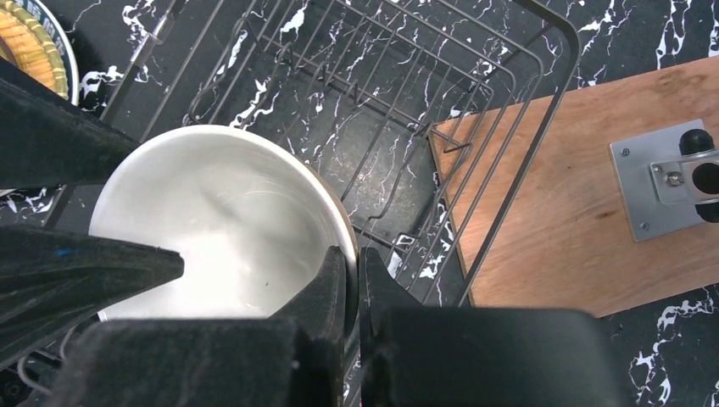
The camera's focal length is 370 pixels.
Depth comparison of the surface at (x=153, y=147) and the surface at (x=119, y=64): the farther is the surface at (x=119, y=64).
When the surface at (x=521, y=97) and the surface at (x=260, y=209) are compared by camera distance, the farther is the surface at (x=521, y=97).
The camera sees the surface at (x=594, y=89) at a depth of 14 inches.
Measured from the camera, the surface at (x=115, y=170) is 6 inches away.
